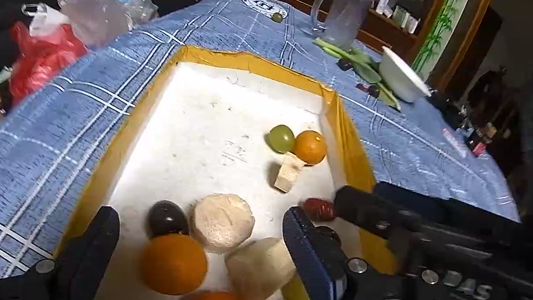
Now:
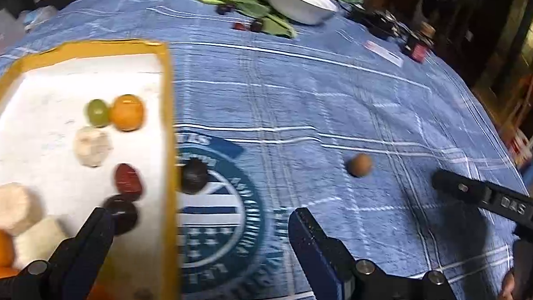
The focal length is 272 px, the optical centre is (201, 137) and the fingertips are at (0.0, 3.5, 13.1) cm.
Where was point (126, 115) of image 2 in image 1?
[315, 150]
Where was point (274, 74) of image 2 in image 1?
[392, 143]
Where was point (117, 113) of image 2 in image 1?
[306, 145]
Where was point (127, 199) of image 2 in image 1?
[336, 233]
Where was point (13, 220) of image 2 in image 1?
[237, 237]
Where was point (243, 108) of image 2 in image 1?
[379, 169]
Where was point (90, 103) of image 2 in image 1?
[277, 127]
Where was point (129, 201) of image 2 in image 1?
[337, 234]
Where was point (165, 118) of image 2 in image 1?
[342, 163]
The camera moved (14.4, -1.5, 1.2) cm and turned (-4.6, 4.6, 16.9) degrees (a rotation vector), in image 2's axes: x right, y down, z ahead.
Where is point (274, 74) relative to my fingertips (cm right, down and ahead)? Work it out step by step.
In image 1: (392, 143)
Lens distortion: too large to triangulate
Depth: about 32.1 cm
Right of the camera: about 9.0 cm
Down from the camera: about -7.8 cm
From the fingertips = (right, down, depth) - fingertips = (9.0, -7.8, 32.1) - (0.0, 3.5, 13.1) = (9.0, -11.3, 19.0) cm
Between the fingers? no
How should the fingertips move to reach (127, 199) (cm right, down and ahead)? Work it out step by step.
In image 1: (336, 233)
Lens distortion: too large to triangulate
Depth: about 16.9 cm
Right of the camera: about -4.8 cm
Down from the camera: about 4.0 cm
From the fingertips = (right, down, depth) - fingertips = (-4.8, 4.0, 16.9) - (0.0, 3.5, 13.1) = (-4.8, 0.5, 3.8) cm
Between the fingers? no
